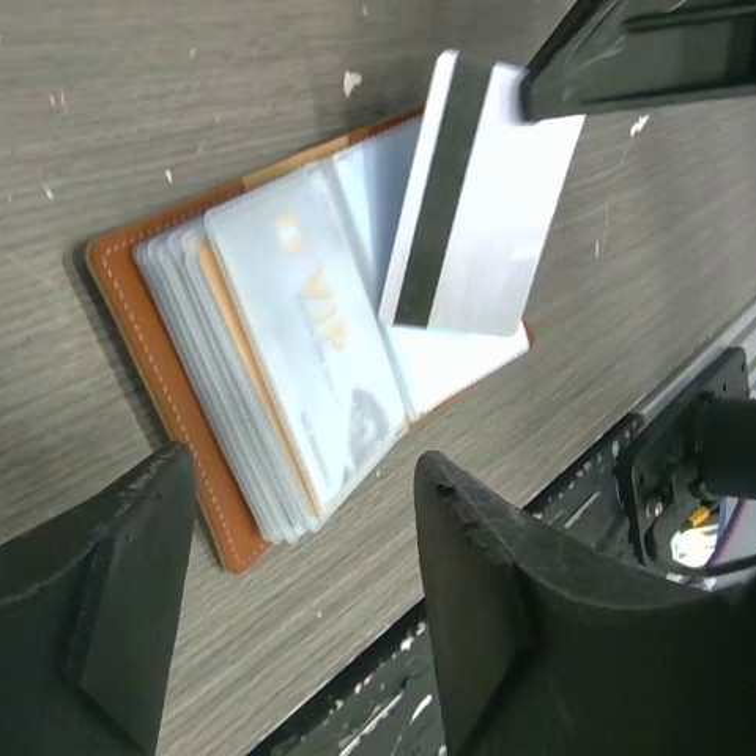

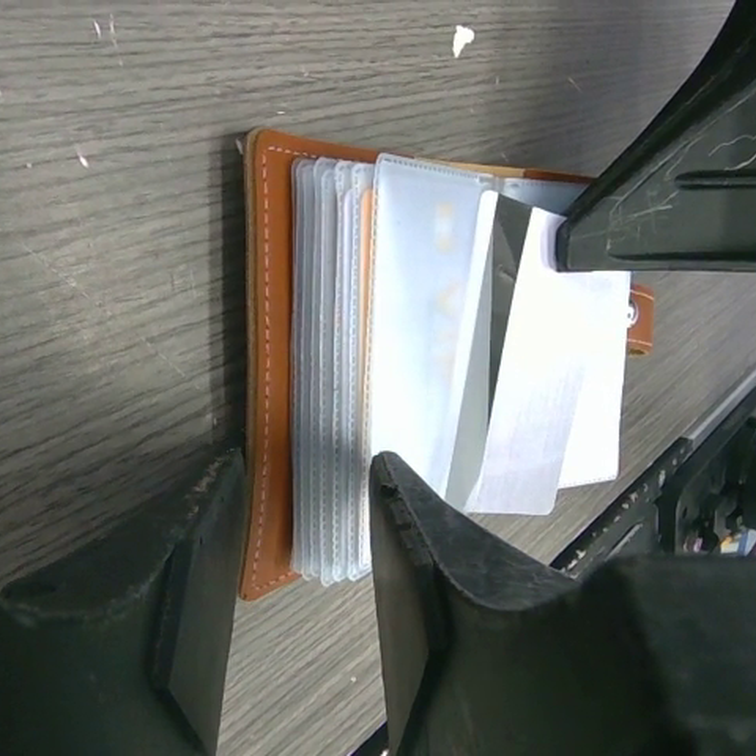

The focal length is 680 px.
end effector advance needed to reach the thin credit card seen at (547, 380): 4.1cm
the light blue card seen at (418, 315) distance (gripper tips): 4.3cm
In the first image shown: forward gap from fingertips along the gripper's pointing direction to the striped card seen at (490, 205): 10.4cm
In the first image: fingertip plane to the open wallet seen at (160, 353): 3.6cm
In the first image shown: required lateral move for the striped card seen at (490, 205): right
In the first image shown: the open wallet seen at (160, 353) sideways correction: 3.7cm left
